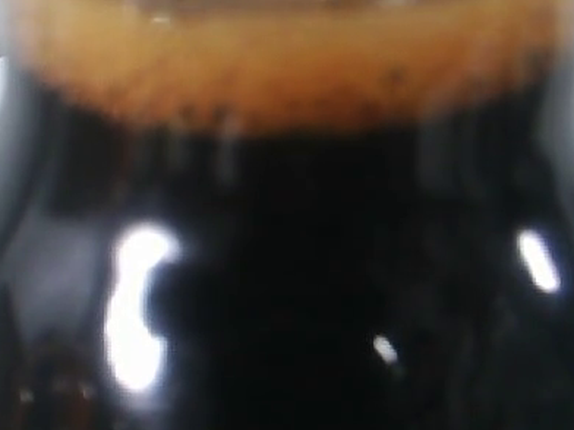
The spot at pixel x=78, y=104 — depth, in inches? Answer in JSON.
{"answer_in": 15.7}
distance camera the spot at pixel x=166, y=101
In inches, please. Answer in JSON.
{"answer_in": 15.3}
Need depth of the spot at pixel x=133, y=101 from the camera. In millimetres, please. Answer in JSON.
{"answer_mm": 391}
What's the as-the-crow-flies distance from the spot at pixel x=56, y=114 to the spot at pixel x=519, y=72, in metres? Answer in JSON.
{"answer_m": 0.264}
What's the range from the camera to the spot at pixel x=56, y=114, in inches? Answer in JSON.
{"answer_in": 15.8}
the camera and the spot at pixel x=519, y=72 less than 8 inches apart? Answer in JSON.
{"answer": false}
